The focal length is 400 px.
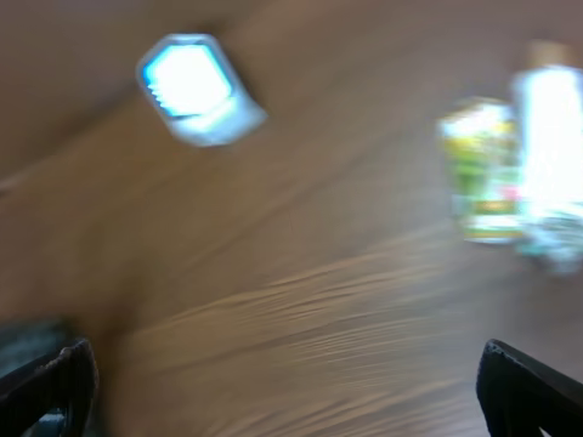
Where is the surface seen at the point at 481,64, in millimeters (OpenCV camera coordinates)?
(207, -167, 428)

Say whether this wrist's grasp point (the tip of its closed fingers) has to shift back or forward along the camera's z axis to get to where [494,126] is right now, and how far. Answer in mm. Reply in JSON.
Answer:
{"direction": "forward", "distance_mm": 275}

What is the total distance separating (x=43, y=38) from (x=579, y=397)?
64.7 cm

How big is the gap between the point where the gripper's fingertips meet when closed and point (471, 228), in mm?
345

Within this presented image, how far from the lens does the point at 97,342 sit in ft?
2.296

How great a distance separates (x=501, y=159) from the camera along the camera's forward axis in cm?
37.1

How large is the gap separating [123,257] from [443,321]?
519 mm

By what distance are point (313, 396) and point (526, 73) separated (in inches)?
17.58

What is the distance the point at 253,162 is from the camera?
0.559 meters

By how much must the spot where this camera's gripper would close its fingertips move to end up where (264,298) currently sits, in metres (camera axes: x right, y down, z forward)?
(-0.036, 0.075, 0.449)

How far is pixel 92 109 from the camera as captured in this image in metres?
0.702

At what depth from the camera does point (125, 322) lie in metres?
0.667

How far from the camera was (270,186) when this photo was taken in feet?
1.787

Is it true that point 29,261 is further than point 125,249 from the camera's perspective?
Yes

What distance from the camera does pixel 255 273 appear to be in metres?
0.552

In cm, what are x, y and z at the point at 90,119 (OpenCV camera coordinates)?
(-37.6, -18.5, 72.6)

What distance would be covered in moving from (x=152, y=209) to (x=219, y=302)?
0.198 meters

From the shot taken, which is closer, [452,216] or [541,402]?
[541,402]

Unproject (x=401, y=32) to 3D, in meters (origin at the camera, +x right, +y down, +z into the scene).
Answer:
(0.131, -0.223, 0.469)

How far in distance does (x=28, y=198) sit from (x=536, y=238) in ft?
2.956

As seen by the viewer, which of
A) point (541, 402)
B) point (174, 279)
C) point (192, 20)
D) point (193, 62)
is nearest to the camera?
point (541, 402)

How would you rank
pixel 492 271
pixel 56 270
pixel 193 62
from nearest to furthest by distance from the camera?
1. pixel 492 271
2. pixel 193 62
3. pixel 56 270

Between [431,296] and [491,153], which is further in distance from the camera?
[431,296]

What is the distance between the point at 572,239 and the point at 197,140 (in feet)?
1.613

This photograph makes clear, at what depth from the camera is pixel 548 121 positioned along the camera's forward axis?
34.7 cm

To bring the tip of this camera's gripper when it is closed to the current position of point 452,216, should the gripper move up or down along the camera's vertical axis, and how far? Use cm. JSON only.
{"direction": "up", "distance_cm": 3.6}

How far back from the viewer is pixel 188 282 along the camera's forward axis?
0.606 metres
